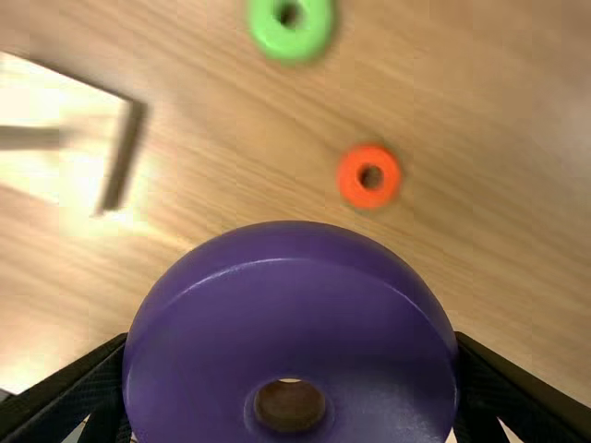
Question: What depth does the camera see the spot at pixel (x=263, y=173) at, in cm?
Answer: 25.9 centimetres

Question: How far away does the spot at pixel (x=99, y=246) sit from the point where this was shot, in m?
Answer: 0.272 metres

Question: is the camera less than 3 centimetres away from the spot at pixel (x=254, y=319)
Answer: No

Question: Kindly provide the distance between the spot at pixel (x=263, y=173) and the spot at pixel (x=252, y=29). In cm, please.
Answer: 9.2 centimetres

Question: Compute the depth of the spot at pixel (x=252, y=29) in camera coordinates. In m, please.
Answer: 0.221 metres

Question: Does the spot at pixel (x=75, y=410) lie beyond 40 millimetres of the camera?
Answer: Yes

